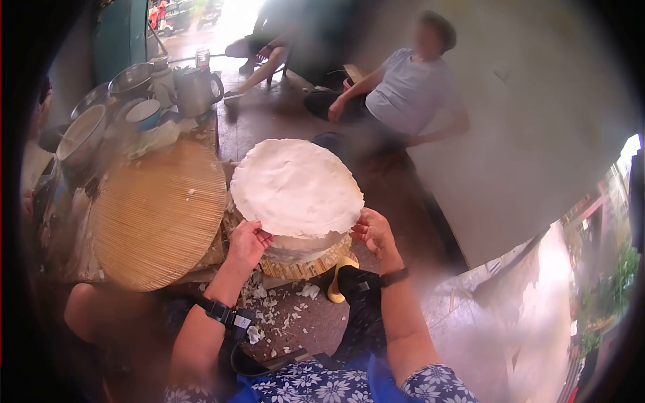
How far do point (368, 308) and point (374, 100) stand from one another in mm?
894

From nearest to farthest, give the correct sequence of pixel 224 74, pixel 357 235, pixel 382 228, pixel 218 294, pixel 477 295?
pixel 218 294 < pixel 382 228 < pixel 357 235 < pixel 477 295 < pixel 224 74

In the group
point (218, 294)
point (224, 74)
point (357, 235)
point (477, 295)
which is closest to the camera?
point (218, 294)

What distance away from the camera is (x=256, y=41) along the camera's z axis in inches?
51.34

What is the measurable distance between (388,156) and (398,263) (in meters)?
0.948

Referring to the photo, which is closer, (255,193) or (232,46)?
(255,193)

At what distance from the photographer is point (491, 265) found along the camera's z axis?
1427mm

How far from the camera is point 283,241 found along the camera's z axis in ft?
1.587

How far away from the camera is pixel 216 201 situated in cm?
41.3

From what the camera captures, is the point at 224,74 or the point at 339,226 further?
the point at 224,74

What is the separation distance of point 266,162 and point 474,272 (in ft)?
5.001

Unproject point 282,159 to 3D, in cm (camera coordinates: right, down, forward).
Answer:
(-14.4, -11.8, 57.1)

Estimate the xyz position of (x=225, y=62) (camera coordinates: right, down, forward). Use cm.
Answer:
(-113.3, -146.9, 159.3)

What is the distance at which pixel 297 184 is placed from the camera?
1.758ft

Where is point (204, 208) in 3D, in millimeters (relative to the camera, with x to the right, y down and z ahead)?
(-284, 18, 394)

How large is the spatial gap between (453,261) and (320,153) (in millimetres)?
1059

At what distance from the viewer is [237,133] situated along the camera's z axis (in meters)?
1.150

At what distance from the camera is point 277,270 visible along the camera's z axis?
0.569 m

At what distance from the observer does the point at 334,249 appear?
0.658 meters

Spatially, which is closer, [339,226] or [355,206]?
[339,226]

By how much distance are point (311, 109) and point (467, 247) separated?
125.0 centimetres

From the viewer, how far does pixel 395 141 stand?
1142 mm

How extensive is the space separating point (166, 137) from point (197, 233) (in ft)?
0.899
